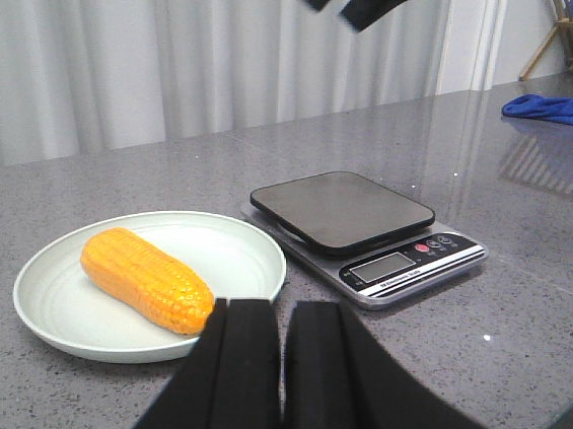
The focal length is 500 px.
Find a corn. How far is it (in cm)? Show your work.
Location: (132, 269)
Edge pixels: (131, 305), (164, 253)
Size in pixels = sqrt((164 - 131)^2 + (305 - 253)^2) = 62 px
True size ≈ 4.3 cm
Depth = focal length * true size / size in pixels = 500 * 4.3 / 62 = 34.7 cm
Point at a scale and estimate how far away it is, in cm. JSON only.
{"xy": [381, 248], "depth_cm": 42.2}
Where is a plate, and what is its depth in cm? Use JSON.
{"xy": [235, 258], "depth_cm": 42.6}
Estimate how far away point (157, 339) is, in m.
0.34
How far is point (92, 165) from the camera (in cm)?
67.9
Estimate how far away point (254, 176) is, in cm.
64.2
